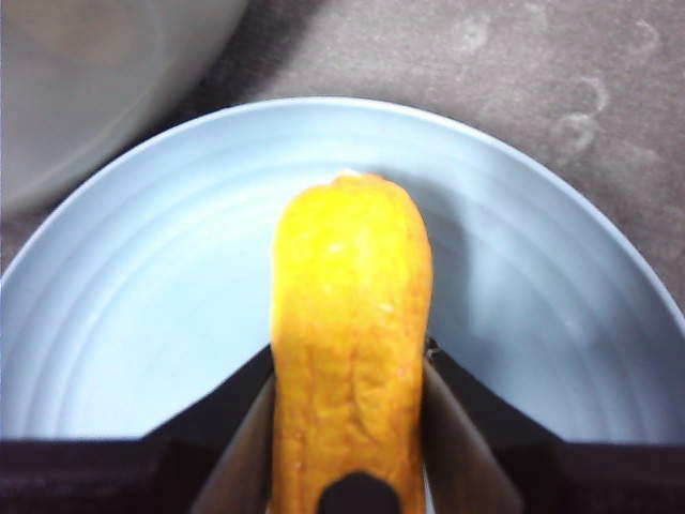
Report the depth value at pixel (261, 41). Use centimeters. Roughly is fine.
The camera is 17 centimeters from pixel (261, 41).
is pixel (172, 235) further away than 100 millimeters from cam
yes
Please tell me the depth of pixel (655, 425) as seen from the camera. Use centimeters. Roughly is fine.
Looks like 11 centimeters.
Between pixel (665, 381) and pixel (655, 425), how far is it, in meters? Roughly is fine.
About 0.01 meters apart.
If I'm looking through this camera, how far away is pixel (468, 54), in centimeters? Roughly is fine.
Depth: 15 centimeters.
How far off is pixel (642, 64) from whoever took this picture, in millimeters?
Depth: 141 millimeters.
